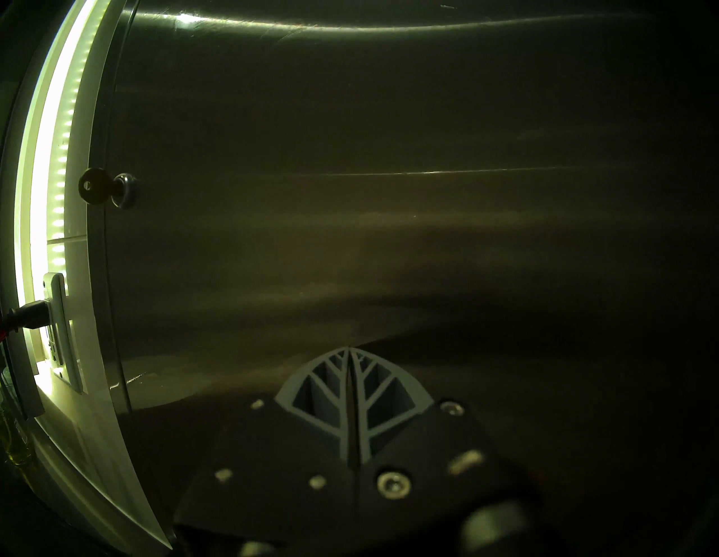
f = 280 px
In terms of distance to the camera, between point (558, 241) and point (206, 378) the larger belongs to point (206, 378).
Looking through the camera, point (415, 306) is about 5.6 inches away.
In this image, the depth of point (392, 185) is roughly 5.6 inches.
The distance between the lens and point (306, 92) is 5.9 inches.
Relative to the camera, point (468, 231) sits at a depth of 5.4 inches.
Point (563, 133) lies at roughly 4.9 inches from the camera.
